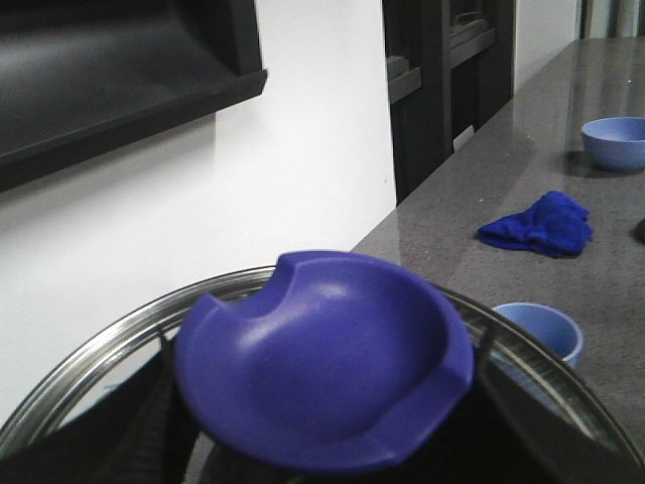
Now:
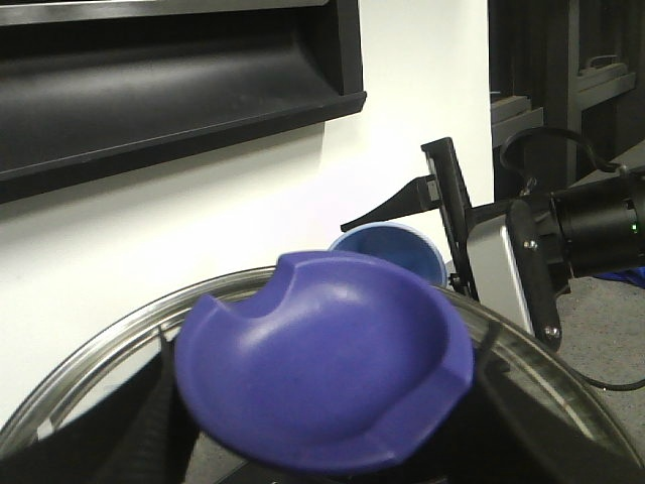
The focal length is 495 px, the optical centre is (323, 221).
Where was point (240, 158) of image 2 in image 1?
[112, 164]
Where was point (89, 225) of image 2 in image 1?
out of view
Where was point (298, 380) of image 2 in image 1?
moved
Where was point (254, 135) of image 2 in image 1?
[131, 139]
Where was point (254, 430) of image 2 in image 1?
on the gripper
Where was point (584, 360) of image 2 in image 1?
hidden
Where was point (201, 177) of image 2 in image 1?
[59, 196]
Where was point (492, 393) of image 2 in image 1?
on the gripper
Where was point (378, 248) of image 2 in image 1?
hidden
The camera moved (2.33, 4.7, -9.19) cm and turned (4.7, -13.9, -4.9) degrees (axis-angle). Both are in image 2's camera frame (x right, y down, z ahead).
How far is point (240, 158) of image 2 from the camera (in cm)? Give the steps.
Match in image 1: (112, 164)
Lens distortion: small
Without the rotation = (112, 164) rotated by (-4.7, 13.9, 4.9) degrees = (247, 196)
Disparity in y = 196 − 158 = 38 px
Pixels from centre = 196 − 221 = -25 px
Depth = (focal length × move down − pixels from centre × move ahead) ÷ disparity = (495 × 4.7 − (-25) × (-9.19)) ÷ 38 = (2326.5 − 229.75) ÷ 38 = 2096.75 ÷ 38 = 55.2 cm
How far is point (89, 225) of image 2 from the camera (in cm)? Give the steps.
Match in image 1: out of view, so can't triangulate
Depth by eye ≈ 45.7 cm
